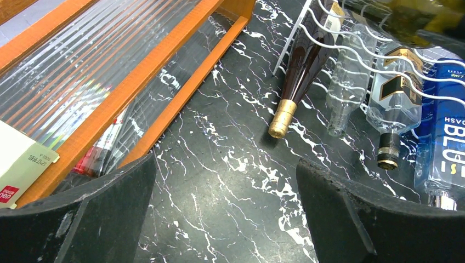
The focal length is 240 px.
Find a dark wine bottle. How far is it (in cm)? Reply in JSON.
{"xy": [308, 57], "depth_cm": 42.3}
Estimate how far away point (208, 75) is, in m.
0.453
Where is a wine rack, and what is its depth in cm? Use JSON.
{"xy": [431, 58], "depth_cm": 48.6}
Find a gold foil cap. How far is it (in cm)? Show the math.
Location: (281, 121)
Endpoints: (274, 137), (290, 100)
Apparent span = sqrt((290 - 274)^2 + (137 - 100)^2) = 40 px
Actual span: about 6.7 cm
Depth = focal length * actual span / apparent span = 240 * 6.7 / 40 = 40.2 cm
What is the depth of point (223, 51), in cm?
45.3
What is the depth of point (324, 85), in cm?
48.2
